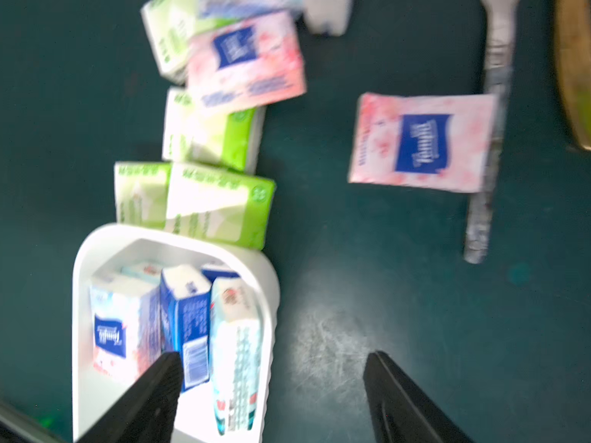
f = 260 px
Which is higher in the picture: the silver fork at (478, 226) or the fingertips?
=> the silver fork at (478, 226)
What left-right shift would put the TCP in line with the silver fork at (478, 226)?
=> right by 5.4 inches
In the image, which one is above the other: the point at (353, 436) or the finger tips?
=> the finger tips
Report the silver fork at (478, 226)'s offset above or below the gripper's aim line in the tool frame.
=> up by 0.4 inches
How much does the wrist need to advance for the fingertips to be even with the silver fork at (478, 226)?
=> 3.7 inches
